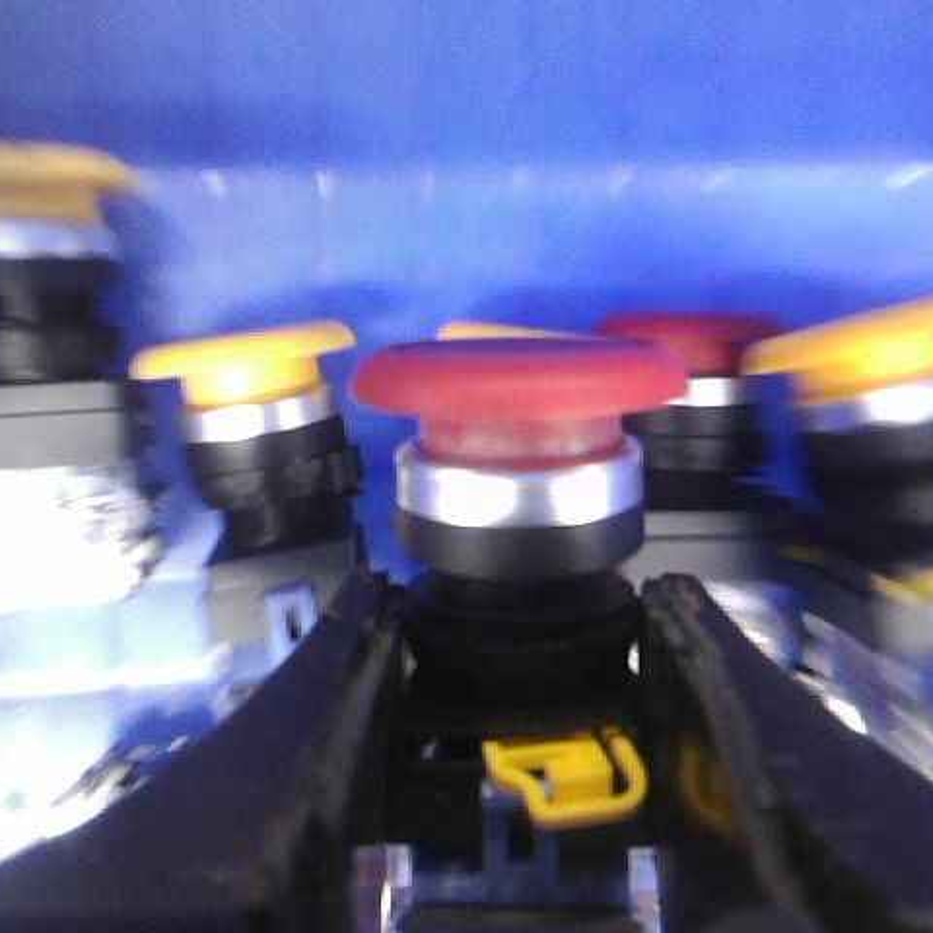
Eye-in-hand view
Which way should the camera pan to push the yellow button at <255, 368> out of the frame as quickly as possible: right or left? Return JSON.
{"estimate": "right"}
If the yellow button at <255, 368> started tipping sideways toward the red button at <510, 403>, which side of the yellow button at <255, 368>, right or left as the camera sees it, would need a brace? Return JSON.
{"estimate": "right"}
